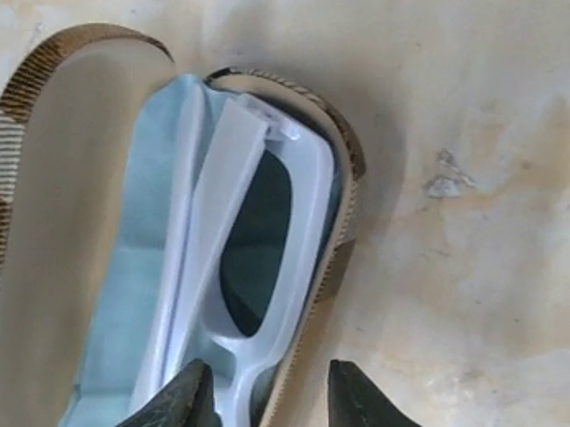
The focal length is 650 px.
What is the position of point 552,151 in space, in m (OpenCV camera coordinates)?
(0.061, -0.014, 0.149)

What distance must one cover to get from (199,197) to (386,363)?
72mm

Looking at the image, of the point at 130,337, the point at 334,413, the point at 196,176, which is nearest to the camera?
the point at 334,413

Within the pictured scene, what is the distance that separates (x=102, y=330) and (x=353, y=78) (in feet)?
0.308

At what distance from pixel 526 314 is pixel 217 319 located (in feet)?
0.252

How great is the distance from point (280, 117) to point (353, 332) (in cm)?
6.8

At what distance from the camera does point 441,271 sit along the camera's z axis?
16.5 centimetres

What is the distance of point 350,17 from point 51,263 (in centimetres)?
9.5

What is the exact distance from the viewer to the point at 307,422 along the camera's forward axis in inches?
7.48

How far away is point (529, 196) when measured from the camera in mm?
153

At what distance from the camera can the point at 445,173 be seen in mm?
161

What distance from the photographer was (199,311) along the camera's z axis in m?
0.158

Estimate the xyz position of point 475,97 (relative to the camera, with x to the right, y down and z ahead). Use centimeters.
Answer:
(4.5, -2.7, 15.6)

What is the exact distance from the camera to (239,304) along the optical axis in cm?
16.4

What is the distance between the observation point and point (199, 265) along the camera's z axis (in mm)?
150

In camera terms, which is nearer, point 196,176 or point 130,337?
point 196,176

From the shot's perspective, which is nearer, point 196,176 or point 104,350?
point 196,176

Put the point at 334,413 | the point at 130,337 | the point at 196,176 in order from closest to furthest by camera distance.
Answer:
the point at 334,413 < the point at 196,176 < the point at 130,337

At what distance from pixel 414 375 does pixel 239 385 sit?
48 millimetres

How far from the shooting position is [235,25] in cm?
18.3

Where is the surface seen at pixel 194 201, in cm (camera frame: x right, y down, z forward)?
(-2.0, -0.3, 14.6)

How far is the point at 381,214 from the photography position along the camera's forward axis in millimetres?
170

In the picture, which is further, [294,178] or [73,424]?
[73,424]
